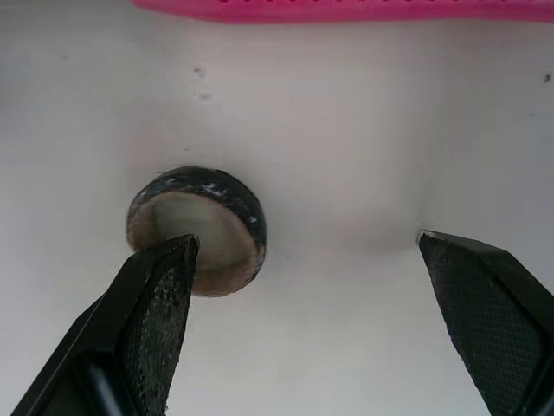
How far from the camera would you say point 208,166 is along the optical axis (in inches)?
3.80

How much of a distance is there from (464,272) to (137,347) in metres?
0.071

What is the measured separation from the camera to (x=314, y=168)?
9.5 centimetres

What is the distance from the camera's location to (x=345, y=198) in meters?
0.099

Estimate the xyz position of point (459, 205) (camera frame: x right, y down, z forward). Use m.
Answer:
(0.051, -0.002, 0.097)

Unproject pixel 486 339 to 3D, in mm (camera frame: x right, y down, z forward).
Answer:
(43, 26, 72)

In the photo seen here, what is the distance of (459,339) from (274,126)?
7.0 cm

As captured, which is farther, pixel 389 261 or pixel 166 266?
pixel 389 261

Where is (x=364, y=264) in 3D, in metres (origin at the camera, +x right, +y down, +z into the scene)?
(0.027, 0.016, 0.108)

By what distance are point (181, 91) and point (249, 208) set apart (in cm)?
3.5

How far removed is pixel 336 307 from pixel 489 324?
51mm

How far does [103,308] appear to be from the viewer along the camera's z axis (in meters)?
0.062

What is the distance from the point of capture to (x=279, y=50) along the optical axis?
8.0 cm

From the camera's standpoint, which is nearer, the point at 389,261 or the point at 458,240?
the point at 458,240

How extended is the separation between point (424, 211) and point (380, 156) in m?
0.022

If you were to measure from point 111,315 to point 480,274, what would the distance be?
7.4cm

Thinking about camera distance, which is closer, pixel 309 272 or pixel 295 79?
pixel 295 79

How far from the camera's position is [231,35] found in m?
0.079

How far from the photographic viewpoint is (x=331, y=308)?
11.5cm

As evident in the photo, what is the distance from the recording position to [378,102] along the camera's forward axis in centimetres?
8.6

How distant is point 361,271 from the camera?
10.9cm
